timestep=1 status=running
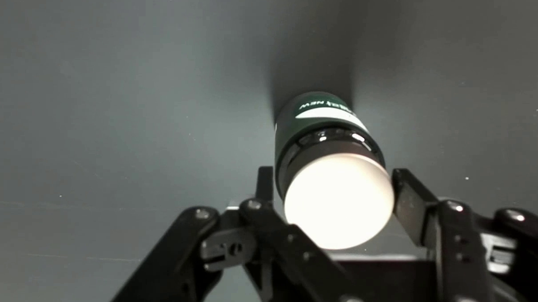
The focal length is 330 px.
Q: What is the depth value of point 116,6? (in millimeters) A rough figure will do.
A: 235 millimetres.
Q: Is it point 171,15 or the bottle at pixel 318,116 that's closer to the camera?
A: The bottle at pixel 318,116.
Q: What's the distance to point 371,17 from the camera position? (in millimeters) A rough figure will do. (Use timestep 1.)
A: 235 millimetres.
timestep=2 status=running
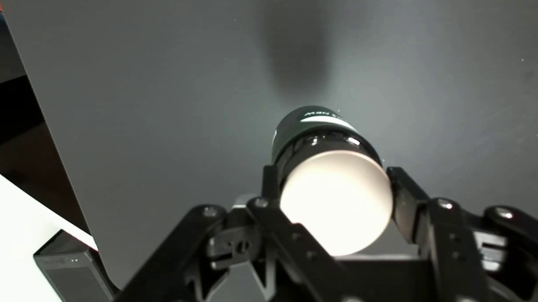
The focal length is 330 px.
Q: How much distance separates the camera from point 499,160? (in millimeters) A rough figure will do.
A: 365 millimetres.
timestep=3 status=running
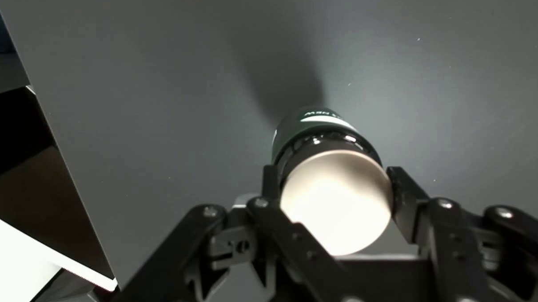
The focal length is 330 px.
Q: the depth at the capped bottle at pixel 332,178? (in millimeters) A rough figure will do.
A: 151 millimetres.
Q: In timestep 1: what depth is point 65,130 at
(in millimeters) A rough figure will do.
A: 273 millimetres.
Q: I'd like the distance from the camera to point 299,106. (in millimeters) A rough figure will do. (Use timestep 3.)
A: 323 millimetres.
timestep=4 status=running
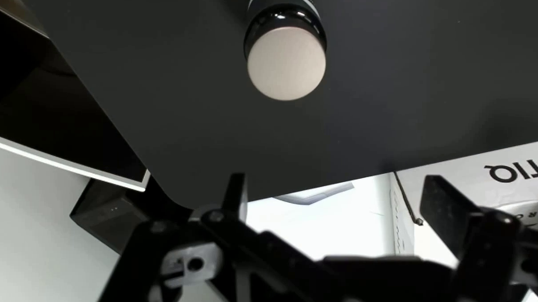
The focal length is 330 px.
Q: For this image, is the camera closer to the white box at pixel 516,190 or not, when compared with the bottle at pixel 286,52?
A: Nope.
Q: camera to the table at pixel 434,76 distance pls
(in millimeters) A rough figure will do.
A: 360 millimetres.
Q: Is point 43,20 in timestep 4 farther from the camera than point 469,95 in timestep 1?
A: Yep.
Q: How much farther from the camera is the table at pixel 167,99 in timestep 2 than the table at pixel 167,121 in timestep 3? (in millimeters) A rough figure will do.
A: 55 millimetres.
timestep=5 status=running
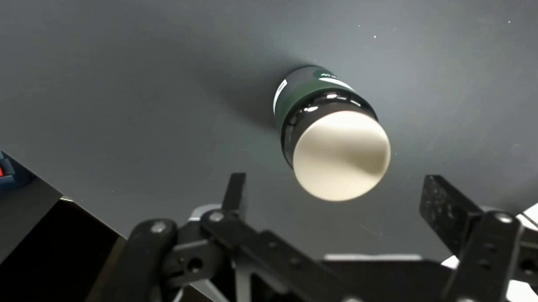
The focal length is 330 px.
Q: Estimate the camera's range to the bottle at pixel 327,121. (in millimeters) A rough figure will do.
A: 170 millimetres.
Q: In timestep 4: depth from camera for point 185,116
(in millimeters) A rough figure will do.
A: 395 millimetres.
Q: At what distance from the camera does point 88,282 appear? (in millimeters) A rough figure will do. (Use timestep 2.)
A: 1026 millimetres.
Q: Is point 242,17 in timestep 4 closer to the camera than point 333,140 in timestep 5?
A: Nope.
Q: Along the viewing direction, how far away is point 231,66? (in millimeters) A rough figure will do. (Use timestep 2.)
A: 364 millimetres.
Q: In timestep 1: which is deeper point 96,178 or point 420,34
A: Point 96,178.
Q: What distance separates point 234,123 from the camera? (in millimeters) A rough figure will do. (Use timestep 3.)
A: 335 millimetres.
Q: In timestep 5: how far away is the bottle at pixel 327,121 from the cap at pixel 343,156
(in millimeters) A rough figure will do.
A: 21 millimetres.
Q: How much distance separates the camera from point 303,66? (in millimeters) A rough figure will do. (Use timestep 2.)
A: 352 millimetres.
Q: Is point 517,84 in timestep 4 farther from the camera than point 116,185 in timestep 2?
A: Nope.
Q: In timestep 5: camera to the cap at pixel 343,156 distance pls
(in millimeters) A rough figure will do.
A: 175 millimetres.
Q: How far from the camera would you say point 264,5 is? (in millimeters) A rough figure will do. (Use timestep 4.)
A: 241 millimetres.
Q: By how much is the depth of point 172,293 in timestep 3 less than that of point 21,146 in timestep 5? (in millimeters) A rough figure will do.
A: 208 millimetres.
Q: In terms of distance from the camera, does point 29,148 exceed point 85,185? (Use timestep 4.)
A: Nope.
